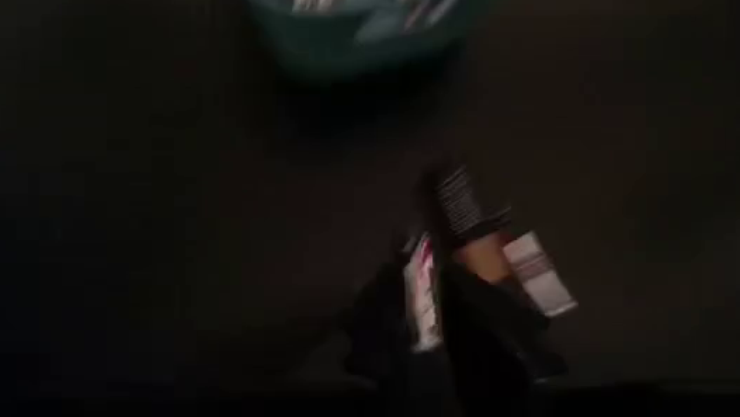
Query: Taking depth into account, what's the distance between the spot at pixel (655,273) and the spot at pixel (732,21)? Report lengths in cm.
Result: 13.3 cm.
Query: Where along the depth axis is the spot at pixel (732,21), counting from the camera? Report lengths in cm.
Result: 21.2 cm.
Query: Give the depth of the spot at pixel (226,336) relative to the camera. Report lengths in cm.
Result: 16.4 cm.
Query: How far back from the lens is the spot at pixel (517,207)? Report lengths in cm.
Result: 18.3 cm.
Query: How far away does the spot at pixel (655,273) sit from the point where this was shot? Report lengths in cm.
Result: 18.0 cm.
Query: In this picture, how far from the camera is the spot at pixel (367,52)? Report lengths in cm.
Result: 17.2 cm.
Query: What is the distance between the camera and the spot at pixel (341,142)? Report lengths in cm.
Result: 18.4 cm.
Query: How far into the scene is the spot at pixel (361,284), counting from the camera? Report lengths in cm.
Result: 17.2 cm.
